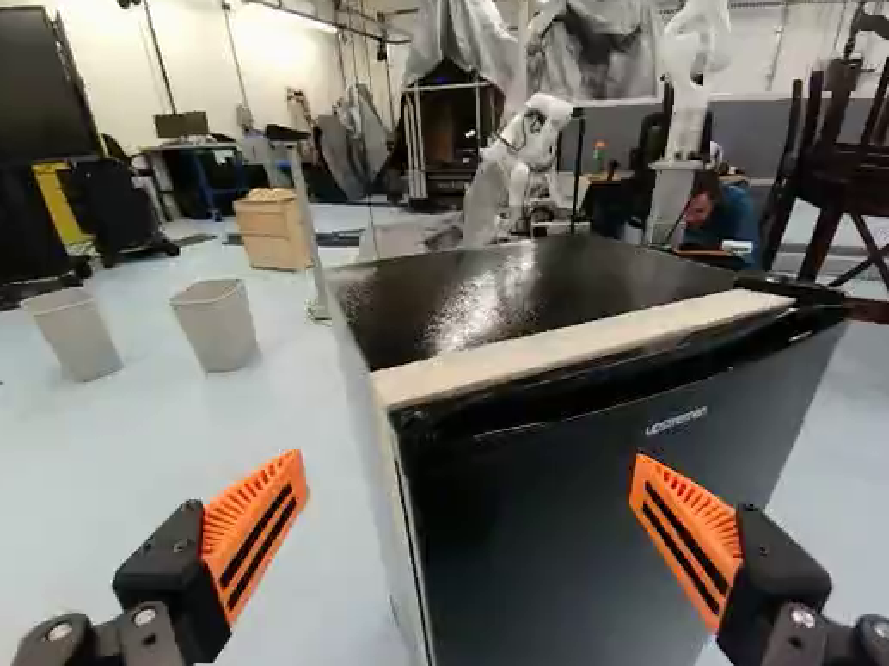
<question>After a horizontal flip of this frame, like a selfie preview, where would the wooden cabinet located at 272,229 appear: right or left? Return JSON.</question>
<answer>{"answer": "right"}</answer>
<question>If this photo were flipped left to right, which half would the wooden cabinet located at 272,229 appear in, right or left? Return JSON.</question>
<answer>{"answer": "right"}</answer>
